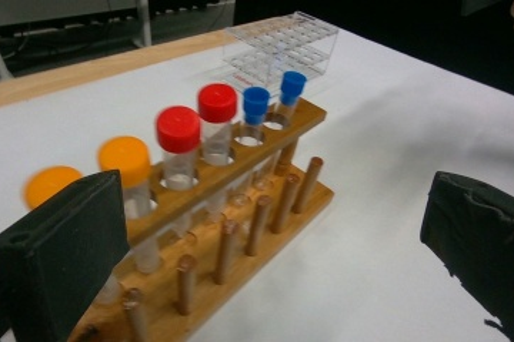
Question: If x increases rightward in the image, is the image x of the blue cap at pixel (256, 103) minus the image x of the centrifuge tube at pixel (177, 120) positive or negative?
Answer: positive

Question: Suppose the image is mirrored top-to-bottom; is the orange cap at pixel (123, 156) then positioned lower in it than the blue cap at pixel (256, 103)?
Answer: no

Question: Turn the picture a full 360 degrees. Is the blue cap at pixel (256, 103) now to the left or right of the centrifuge tube?
Answer: right

